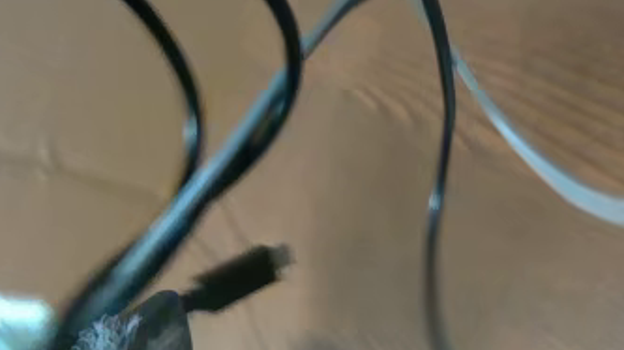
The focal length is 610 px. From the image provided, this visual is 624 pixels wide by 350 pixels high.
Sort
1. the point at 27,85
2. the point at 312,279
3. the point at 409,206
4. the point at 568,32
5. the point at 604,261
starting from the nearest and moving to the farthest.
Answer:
the point at 604,261, the point at 568,32, the point at 409,206, the point at 312,279, the point at 27,85

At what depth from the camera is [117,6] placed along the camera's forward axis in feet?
2.87

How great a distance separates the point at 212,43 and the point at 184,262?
1.061 ft

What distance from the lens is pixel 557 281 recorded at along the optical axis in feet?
1.11

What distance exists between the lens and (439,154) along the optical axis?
1.510ft

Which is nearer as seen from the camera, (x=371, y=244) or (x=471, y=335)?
(x=471, y=335)

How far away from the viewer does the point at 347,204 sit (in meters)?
0.55

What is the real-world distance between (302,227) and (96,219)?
473 millimetres

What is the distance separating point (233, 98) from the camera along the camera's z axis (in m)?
0.89

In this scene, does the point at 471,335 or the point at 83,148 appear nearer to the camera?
the point at 471,335

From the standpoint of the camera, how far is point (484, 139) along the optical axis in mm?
421

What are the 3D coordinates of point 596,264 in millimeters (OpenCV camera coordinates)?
(156, 50, 317)

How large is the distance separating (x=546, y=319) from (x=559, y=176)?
84 millimetres

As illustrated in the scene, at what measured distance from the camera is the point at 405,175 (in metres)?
0.49

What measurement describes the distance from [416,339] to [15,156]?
683mm

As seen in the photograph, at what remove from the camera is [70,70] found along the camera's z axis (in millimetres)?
885

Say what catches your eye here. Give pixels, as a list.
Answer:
- black cable [446,88]

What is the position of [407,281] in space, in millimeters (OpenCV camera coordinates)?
(72, 79, 453)
